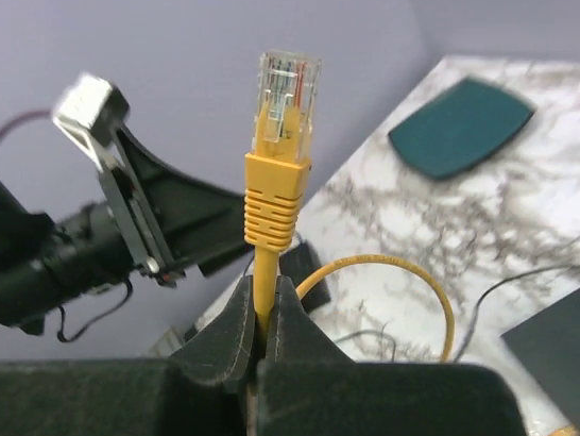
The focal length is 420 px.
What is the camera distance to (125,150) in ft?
0.849

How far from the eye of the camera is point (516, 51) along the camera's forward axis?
2.310ft

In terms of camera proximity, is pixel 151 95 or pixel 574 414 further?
pixel 151 95

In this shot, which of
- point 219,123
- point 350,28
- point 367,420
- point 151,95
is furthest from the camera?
point 350,28

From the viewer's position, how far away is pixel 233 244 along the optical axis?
271 mm

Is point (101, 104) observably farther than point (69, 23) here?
No

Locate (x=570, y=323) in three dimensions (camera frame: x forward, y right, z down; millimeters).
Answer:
(397, 271, 102)

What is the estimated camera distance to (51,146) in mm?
561

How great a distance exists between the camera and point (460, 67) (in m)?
0.783

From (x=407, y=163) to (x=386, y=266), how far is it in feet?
0.603

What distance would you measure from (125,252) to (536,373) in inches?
15.00

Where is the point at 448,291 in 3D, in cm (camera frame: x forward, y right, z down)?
(51.5, 19.7, 9.2)

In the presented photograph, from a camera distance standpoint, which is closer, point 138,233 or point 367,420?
point 367,420

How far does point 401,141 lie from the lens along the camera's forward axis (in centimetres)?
70.6

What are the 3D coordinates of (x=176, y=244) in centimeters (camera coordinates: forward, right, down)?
(26.4, -7.2, 1.7)

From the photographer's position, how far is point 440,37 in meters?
0.810

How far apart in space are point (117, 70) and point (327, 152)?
1.306 ft

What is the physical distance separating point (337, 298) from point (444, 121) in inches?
13.23

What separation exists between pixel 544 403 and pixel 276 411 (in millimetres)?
462

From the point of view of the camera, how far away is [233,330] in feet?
0.311

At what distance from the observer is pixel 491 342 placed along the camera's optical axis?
1.476 feet

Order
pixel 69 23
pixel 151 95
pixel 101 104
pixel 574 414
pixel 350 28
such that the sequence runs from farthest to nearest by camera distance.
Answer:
1. pixel 350 28
2. pixel 151 95
3. pixel 69 23
4. pixel 574 414
5. pixel 101 104

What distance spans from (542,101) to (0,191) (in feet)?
2.246
